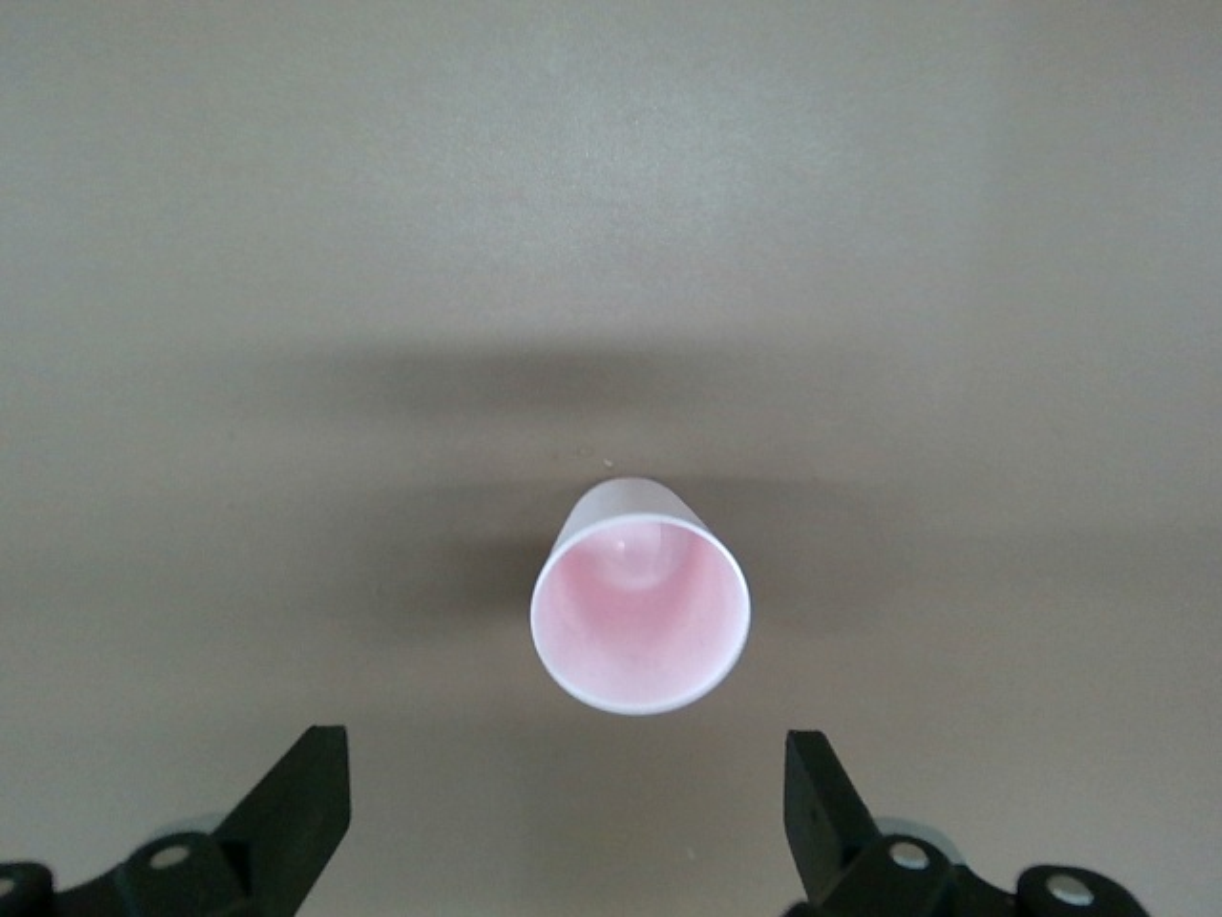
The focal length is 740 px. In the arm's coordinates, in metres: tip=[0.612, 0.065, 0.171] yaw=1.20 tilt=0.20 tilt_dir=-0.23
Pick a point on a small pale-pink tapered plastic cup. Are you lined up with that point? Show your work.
Small pale-pink tapered plastic cup: at (642, 600)
Where the gripper would land: (580, 509)
Error right in the picture: about 0.026 m
Error up in the picture: about -0.049 m
Picture right, in the arm's axes = (cos(yaw), sin(yaw)) = (cos(1.20), sin(1.20)) = (0.362, 0.932)
Picture up, in the arm's axes = (-sin(yaw), cos(yaw)) = (-0.932, 0.362)
Move = error right * picture right + error up * picture up = 0.026 * (0.362, 0.932) + (-0.049) * (-0.932, 0.362) = (0.055, 0.006) m
Goal = tip + move = (0.612, 0.065) + (0.055, 0.006) = (0.667, 0.071) m
Distance to move = sqrt(0.055^2 + 0.006^2) = 0.055 m
Lined up (within 0.02 m)? 0.055 >= 0.02, so no
